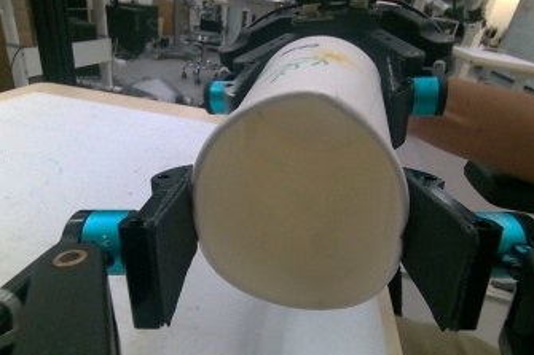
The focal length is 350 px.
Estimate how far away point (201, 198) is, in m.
0.094
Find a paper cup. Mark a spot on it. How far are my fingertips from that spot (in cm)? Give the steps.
Where the fingertips would meet: pixel (291, 210), depth ~ 11.4 cm
Paper cup: pixel (302, 199), depth ~ 9.2 cm
Forward = object depth - fingertip depth = 9.2 - 11.4 = -2.2 cm
Right of the fingertips ~ 0.1 cm
Down from the fingertips ~ -0.4 cm
Distance = sqrt(forward**2 + right**2 + down**2) = sqrt((-2.2)**2 + 0.1**2 + (-0.4)**2) = 2.2 cm
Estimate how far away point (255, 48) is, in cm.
18.4
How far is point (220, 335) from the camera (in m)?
0.207
